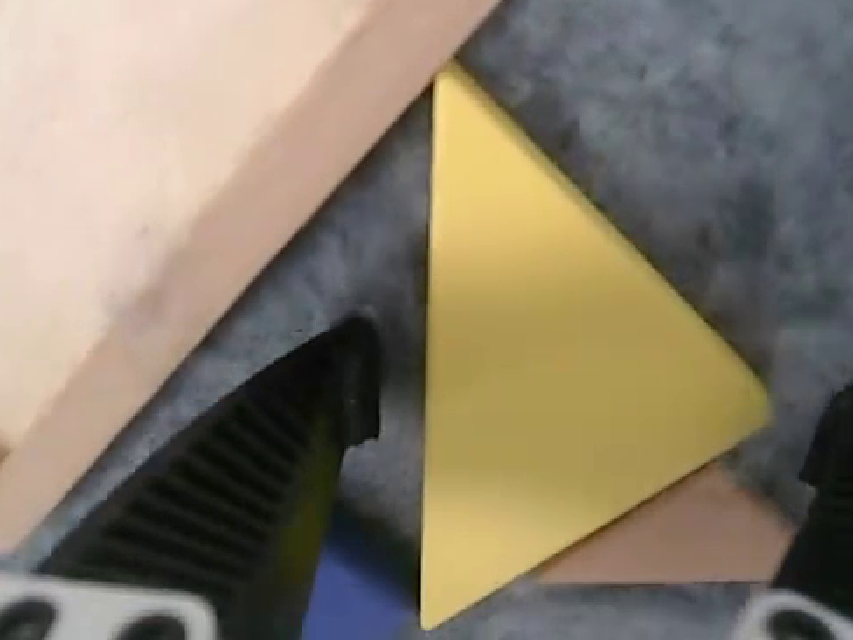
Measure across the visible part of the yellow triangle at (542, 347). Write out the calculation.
Physical size ≈ 4.3 cm
Edge pixels: (425, 345), (734, 352)
Size in pixels = √((734 − 425)² + (352 − 345)²) = 309 px
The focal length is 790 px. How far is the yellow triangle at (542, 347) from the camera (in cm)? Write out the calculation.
Distance from the camera = focal length × physical size ÷ size in pixels = 790 × 4.3 ÷ 309 = 11.0 cm
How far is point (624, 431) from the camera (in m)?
0.114
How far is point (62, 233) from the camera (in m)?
0.105
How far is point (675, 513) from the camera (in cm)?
12.2
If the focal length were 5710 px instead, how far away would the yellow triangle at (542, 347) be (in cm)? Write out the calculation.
Distance from the camera = focal length × physical size ÷ size in pixels = 5710 × 4.3 ÷ 309 = 79.5 cm
